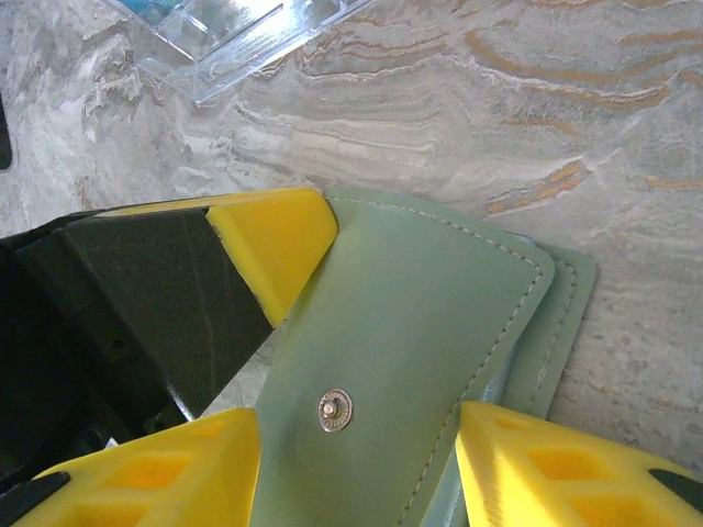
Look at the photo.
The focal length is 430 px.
In terms of distance to the camera, between the spot at 58,64 and the spot at 560,290 the larger belongs to the spot at 58,64.
The segment joining the card holder near 417,296 and the spot at 589,251 has a length of 4cm.
In camera coordinates, the spot at 517,93 has a depth of 11cm.
Relative to the camera, the spot at 84,411 sits at a depth of 11cm.
